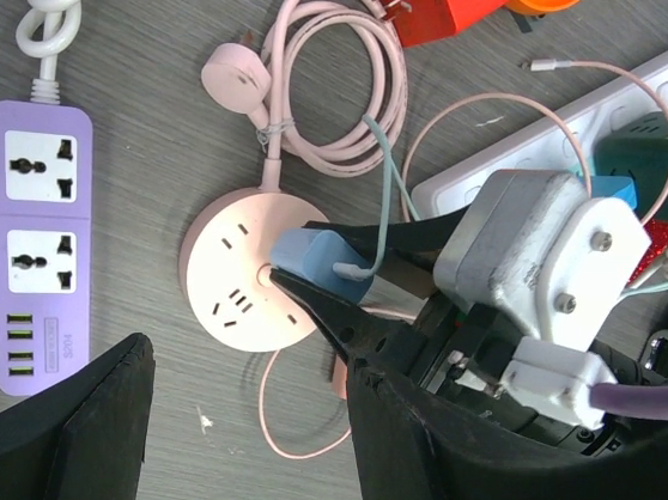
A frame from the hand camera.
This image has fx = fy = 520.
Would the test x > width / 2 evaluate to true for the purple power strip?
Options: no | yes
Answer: no
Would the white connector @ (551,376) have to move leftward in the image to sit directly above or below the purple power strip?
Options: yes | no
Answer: yes
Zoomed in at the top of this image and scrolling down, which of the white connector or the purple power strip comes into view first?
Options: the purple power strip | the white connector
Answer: the purple power strip
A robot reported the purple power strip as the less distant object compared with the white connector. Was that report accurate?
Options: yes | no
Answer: no
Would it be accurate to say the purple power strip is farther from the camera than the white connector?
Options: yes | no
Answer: yes
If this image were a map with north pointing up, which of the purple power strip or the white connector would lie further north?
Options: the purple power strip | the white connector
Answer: the purple power strip
